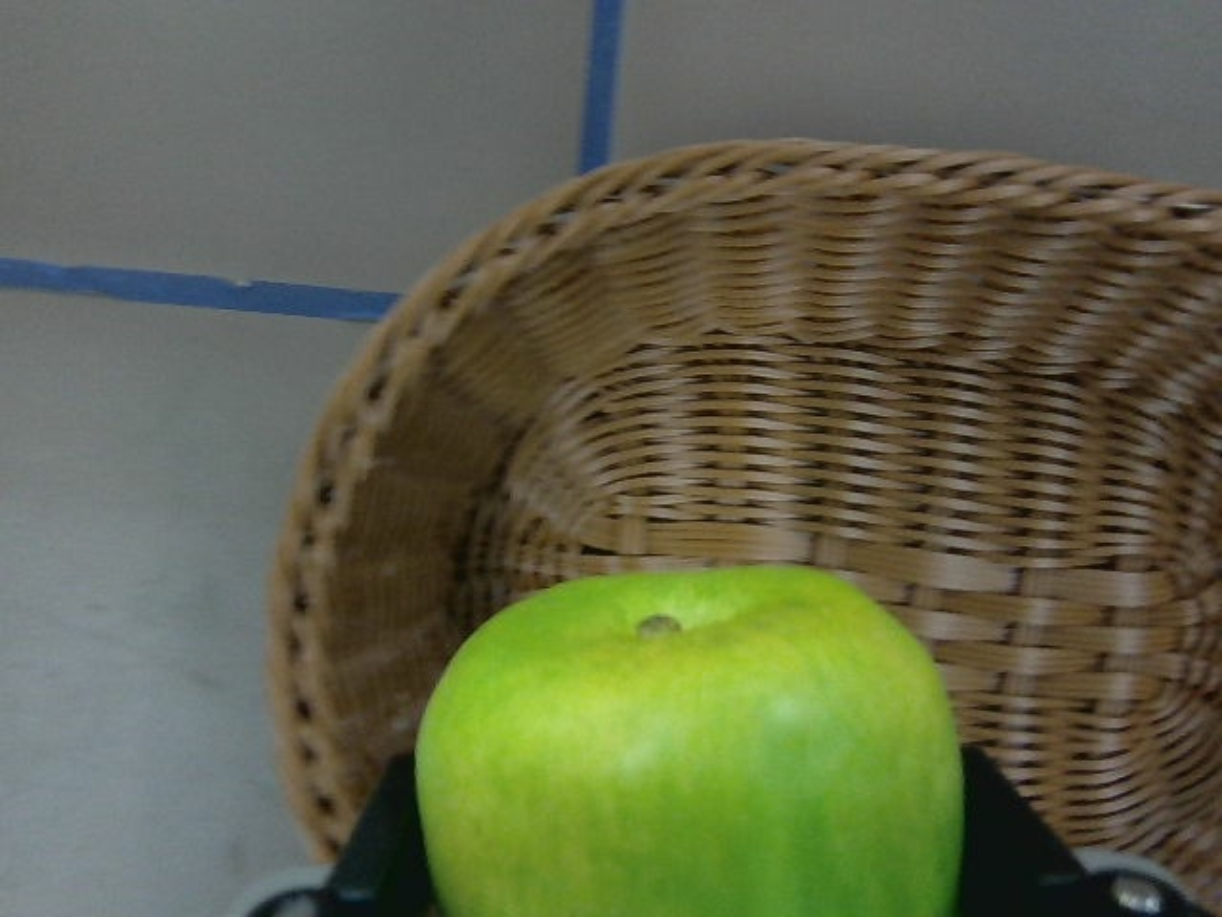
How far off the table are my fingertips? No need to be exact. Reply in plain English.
The fingertips are 12 centimetres off the table.
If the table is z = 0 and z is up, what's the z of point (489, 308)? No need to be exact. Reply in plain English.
Relative to the table, the height of point (489, 308) is 5 centimetres.
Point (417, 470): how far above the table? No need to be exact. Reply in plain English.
Measured up from the table, point (417, 470) is at 3 centimetres.
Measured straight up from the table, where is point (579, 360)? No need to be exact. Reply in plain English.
Point (579, 360) is 2 centimetres above the table.
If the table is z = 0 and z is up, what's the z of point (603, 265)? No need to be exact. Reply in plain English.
Measured up from the table, point (603, 265) is at 4 centimetres.
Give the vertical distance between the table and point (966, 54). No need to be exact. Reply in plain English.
Measured up from the table, point (966, 54) is at 0 centimetres.
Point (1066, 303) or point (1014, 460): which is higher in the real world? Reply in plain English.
Of point (1066, 303) and point (1014, 460), point (1066, 303) is higher.
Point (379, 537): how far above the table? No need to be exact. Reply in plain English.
Relative to the table, the height of point (379, 537) is 4 centimetres.
